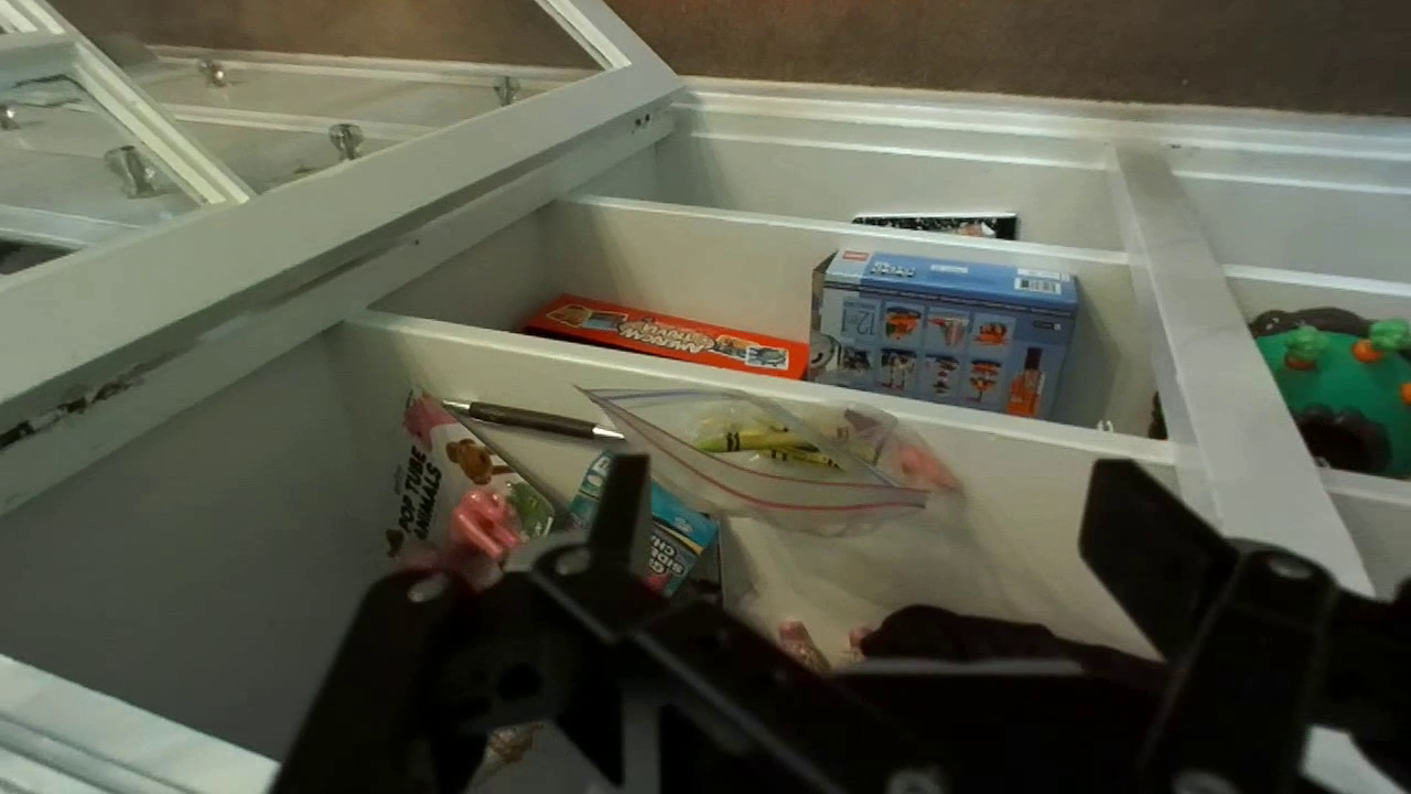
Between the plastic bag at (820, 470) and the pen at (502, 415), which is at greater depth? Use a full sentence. From the camera's viewpoint, the farther of the plastic bag at (820, 470) and the pen at (502, 415) is the pen.
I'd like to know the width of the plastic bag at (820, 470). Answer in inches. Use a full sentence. The true width of the plastic bag at (820, 470) is 2.8in.
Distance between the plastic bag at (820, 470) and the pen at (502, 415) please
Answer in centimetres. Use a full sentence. Measured point to point, the plastic bag at (820, 470) and the pen at (502, 415) are 21.5cm apart.
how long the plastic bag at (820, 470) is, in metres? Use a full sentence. The object referred to as the plastic bag at (820, 470) is roughly 0.191m long.
